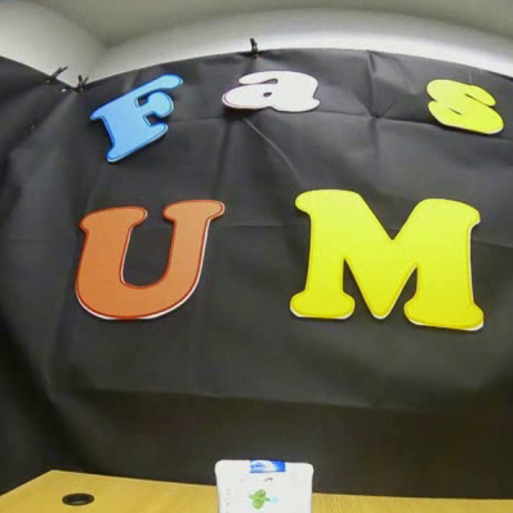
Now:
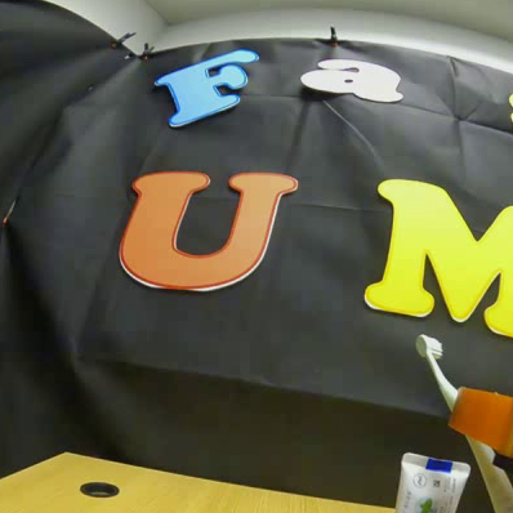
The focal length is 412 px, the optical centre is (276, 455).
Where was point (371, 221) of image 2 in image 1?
[292, 234]
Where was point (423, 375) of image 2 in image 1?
[350, 372]
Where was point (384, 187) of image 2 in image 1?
[301, 200]
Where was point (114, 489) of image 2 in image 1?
[90, 497]
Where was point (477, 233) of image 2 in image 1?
[392, 232]
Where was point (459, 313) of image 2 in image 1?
[379, 311]
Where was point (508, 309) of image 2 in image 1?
[427, 301]
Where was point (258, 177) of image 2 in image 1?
[188, 205]
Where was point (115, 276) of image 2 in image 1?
[74, 311]
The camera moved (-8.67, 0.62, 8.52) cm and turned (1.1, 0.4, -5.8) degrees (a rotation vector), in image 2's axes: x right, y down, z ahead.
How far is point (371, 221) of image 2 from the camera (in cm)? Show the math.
Same point in image 1: (292, 234)
Lens distortion: too large to triangulate
Estimated depth: about 55.1 cm
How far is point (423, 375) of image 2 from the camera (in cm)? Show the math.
Same point in image 1: (350, 372)
Lens distortion: too large to triangulate
Estimated depth: about 57.7 cm
